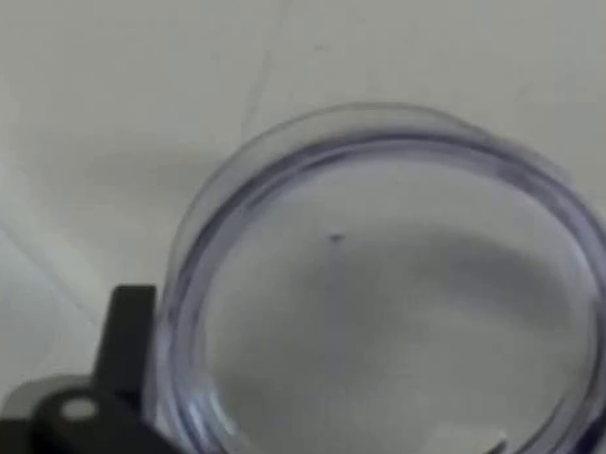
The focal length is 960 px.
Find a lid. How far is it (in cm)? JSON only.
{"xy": [405, 306], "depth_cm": 20.0}
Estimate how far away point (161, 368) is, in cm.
16.6
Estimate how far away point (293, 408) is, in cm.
21.0
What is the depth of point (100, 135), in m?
0.196
